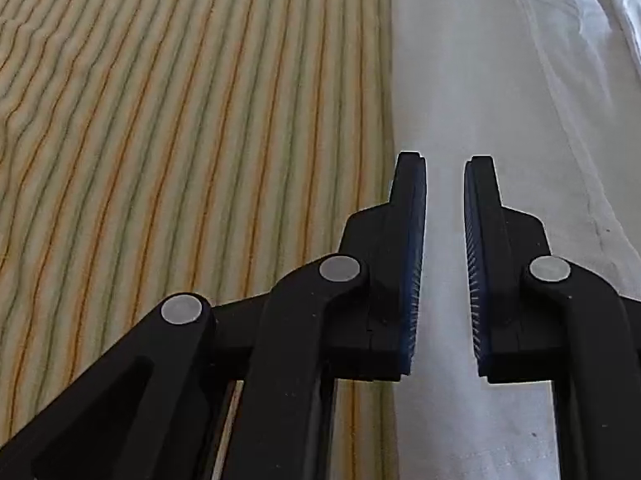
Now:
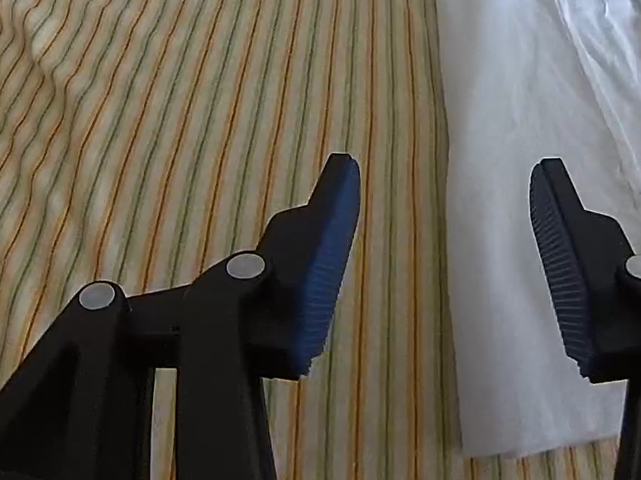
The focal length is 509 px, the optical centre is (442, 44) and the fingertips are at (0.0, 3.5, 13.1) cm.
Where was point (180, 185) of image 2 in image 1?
[115, 224]
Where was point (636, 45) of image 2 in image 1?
[611, 65]
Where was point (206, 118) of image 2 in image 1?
[143, 153]
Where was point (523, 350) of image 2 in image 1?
[468, 405]
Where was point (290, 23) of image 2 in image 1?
[236, 50]
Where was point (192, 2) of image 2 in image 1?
[136, 29]
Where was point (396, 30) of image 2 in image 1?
[348, 54]
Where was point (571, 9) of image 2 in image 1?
[539, 27]
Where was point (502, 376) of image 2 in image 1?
[444, 434]
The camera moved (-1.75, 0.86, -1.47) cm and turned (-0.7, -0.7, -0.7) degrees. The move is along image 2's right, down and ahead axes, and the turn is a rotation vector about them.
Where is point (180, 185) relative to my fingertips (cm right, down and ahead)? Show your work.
In image 1: (115, 224)
Lens distortion: too large to triangulate
Depth ≈ 14.7 cm
Right of the camera ≈ -8.6 cm
Down from the camera ≈ 4.7 cm
Offset = (right, down, depth) - fingertips = (-8.6, 4.7, 14.7) - (0.0, 3.5, 13.1) = (-8.6, 1.2, 1.6) cm
Would the fingertips close on that exact spot? no
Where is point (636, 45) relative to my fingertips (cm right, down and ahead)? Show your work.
In image 1: (611, 65)
Lens distortion: too large to triangulate
Depth ≈ 29.1 cm
Right of the camera ≈ 11.7 cm
Down from the camera ≈ 0.0 cm
Offset = (right, down, depth) - fingertips = (11.7, 0.0, 29.1) - (0.0, 3.5, 13.1) = (11.7, -3.5, 16.0) cm
Would the fingertips close on that exact spot? no
